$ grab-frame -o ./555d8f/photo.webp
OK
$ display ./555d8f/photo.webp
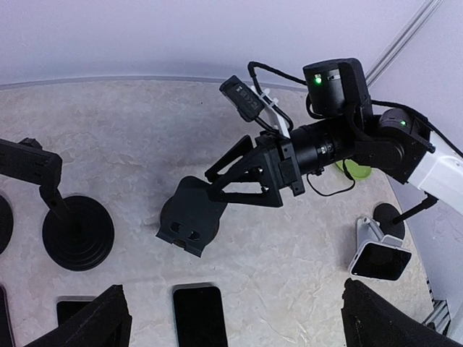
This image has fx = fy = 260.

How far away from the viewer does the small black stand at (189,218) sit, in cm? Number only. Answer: 33.6
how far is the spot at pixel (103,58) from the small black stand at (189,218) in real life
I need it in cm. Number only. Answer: 39.8
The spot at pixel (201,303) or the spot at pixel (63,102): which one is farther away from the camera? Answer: spot at pixel (63,102)
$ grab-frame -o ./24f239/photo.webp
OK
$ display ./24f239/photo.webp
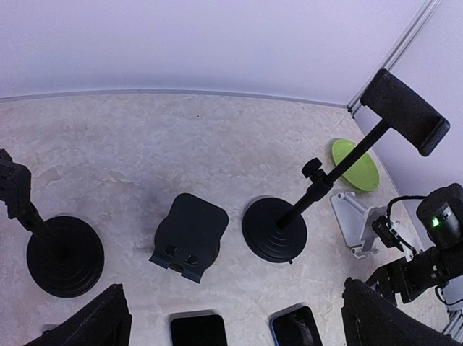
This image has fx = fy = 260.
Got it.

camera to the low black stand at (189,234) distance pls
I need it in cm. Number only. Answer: 29.3
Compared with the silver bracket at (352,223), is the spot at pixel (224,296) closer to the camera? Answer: Yes.
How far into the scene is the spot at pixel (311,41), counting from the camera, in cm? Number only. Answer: 53.3
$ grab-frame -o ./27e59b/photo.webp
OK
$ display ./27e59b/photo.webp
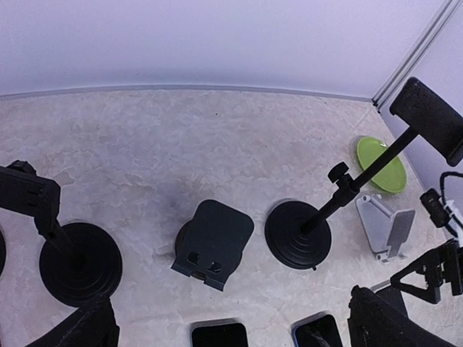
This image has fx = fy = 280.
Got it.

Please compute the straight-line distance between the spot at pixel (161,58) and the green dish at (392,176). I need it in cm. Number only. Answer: 55.8
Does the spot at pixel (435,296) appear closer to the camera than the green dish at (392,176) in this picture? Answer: Yes.
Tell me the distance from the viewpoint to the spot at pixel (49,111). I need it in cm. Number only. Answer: 42.0
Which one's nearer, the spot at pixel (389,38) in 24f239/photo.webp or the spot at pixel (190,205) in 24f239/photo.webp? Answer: spot at pixel (190,205) in 24f239/photo.webp
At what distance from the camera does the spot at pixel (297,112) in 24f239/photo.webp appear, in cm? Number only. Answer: 62.8
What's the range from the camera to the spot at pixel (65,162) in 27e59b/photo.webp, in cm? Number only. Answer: 38.0
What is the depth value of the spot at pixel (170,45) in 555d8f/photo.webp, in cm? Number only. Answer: 49.1
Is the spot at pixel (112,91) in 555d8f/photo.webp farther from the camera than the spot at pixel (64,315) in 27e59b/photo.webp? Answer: Yes.
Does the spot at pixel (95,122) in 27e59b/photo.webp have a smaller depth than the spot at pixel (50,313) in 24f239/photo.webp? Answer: No.
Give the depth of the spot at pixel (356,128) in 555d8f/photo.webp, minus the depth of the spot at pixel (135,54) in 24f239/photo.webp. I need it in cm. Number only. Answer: -19.3
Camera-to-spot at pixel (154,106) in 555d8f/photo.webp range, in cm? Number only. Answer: 48.4
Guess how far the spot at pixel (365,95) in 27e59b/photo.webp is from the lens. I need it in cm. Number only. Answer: 75.9
